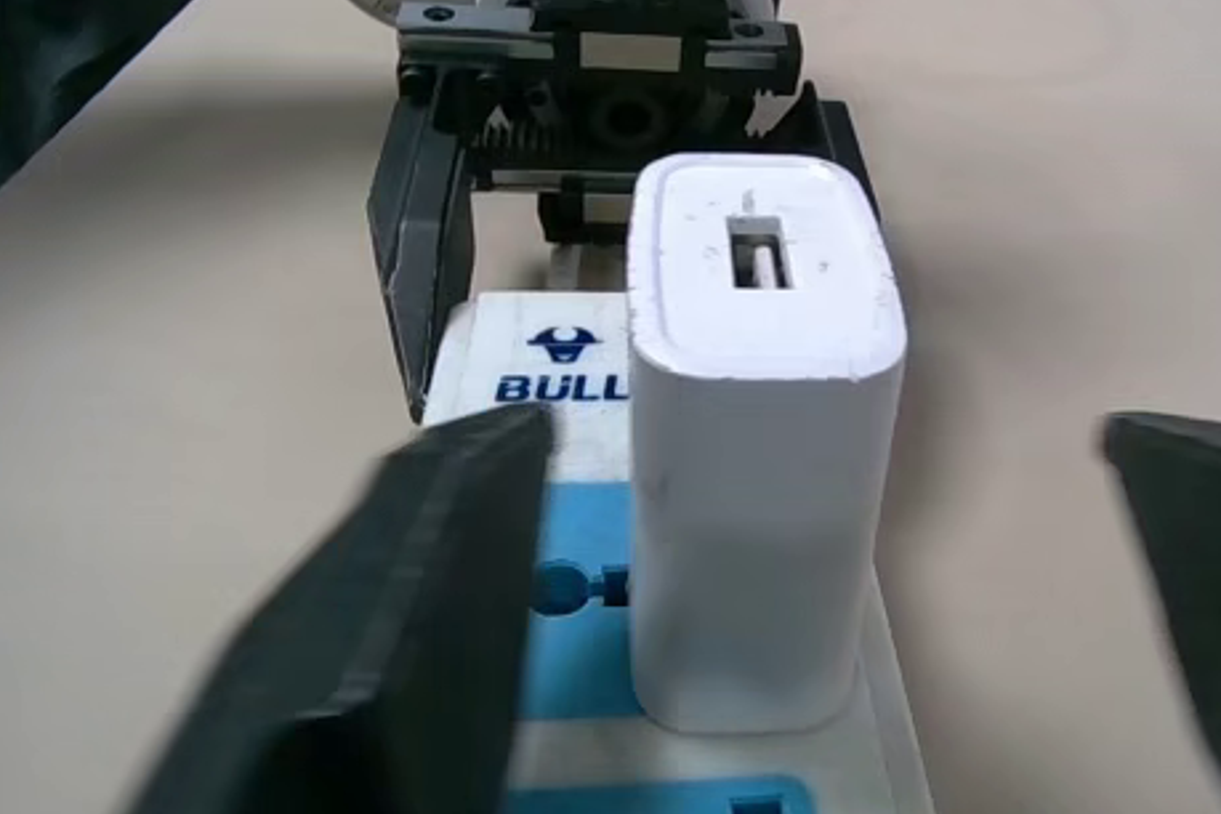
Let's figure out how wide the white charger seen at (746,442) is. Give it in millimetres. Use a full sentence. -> Side to side, the width of the white charger seen at (746,442) is about 24 millimetres.
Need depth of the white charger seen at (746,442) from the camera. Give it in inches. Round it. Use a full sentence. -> From the viewpoint of this photo, the white charger seen at (746,442) is 4 inches away.
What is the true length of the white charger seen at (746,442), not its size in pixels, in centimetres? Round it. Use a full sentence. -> A ruler laid along the white charger seen at (746,442) would read about 6 centimetres.
